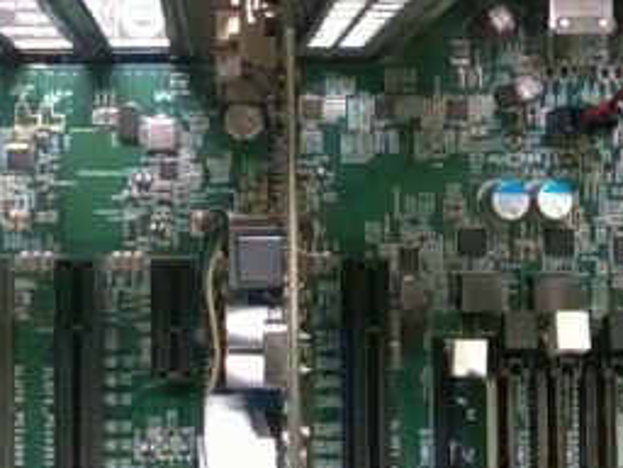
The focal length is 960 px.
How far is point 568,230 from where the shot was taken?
0.714 ft

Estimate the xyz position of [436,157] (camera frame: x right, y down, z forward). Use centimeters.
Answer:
(2.7, -1.7, 21.5)

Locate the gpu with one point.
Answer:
[285, 244]

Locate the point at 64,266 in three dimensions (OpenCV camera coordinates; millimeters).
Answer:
(-54, 7, 205)

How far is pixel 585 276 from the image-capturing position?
21.9 centimetres

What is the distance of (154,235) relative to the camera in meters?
0.208

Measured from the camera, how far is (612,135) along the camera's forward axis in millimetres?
218

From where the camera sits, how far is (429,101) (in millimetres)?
214

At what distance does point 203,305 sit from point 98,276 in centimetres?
2.4

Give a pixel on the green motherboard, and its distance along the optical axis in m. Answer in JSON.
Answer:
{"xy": [49, 162], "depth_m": 0.206}

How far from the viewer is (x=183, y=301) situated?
0.206 metres

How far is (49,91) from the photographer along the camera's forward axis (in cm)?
20.5

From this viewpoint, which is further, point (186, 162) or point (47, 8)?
point (186, 162)

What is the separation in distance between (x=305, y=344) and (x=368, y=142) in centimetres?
4.6

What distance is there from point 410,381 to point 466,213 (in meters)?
0.038

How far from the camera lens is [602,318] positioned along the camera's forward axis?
0.719ft

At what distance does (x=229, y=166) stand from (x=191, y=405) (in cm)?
5.3

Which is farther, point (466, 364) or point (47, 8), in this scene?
point (466, 364)
